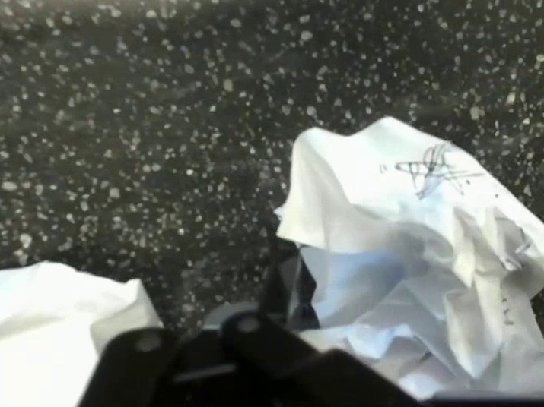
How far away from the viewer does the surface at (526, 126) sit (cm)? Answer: 16.9 centimeters
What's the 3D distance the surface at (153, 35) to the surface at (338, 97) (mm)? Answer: 56 millimeters
